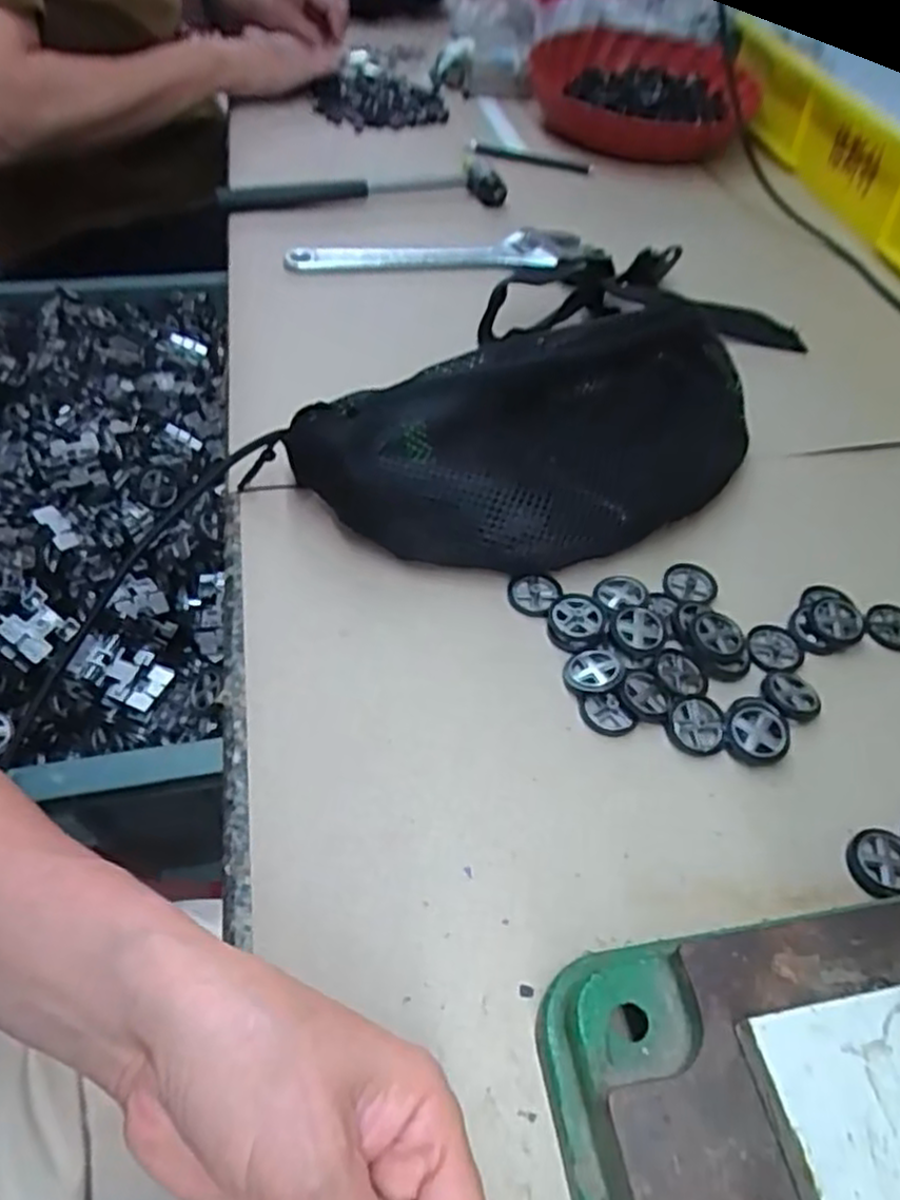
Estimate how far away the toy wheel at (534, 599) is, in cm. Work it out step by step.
Opposite edges: (507, 595), (562, 595)
Actual span ≈ 2.8 cm
Apparent span = 562 - 507 = 55 px
Focal length ≈ 770 px
Distance from the camera = focal length · actual span / apparent span = 770 · 2.8 / 55 = 39.2 cm
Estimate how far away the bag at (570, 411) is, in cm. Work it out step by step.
Opposite edges: (371, 544), (738, 308)
Actual span ≈ 23.5 cm
Apparent span = √((738 - 371)² + (544 - 308)²) = 436 px
Distance from the camera = focal length · actual span / apparent span = 770 · 23.5 / 436 = 41.5 cm
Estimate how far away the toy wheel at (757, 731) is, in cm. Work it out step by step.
Opposite edges: (757, 698), (757, 765)
Actual span ≈ 3.0 cm
Apparent span = 765 - 698 = 67 px
Distance from the camera = focal length · actual span / apparent span = 770 · 3.0 / 67 = 34.5 cm
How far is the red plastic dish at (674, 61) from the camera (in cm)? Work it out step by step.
Opposite edges: (529, 77), (755, 109)
Actual span ≈ 26.4 cm
Apparent span = √((755 - 529)² + (109 - 77)²) = 228 px
Distance from the camera = focal length · actual span / apparent span = 770 · 26.4 / 228 = 89.2 cm
